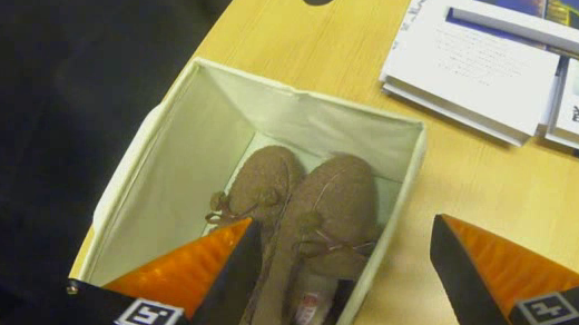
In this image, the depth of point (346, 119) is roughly 10.3 in.
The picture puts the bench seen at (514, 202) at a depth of 13.1 in.
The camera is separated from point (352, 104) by 9.3 in.
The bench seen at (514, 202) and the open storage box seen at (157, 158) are 13.8 in apart.
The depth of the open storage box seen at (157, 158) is 11.6 in.
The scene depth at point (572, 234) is 11.8 in.
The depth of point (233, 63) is 20.3 in.
